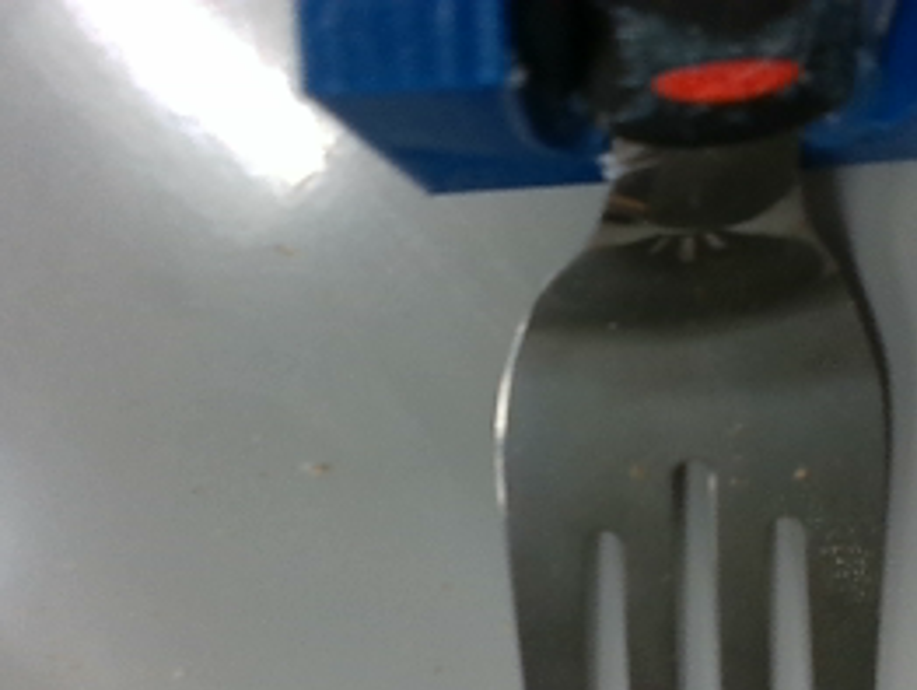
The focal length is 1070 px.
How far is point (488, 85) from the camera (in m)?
0.062
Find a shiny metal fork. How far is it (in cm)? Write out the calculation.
Pixel: (701, 337)
Endpoints: (506, 491), (884, 483)
Span in the image = √((884 - 506)² + (491 - 483)²) = 378 px
Real span ≈ 4.3 cm
Depth = focal length · real span / span in the image = 1070 · 4.3 / 378 = 12.2 cm
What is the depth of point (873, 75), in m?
0.077
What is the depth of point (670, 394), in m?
0.117
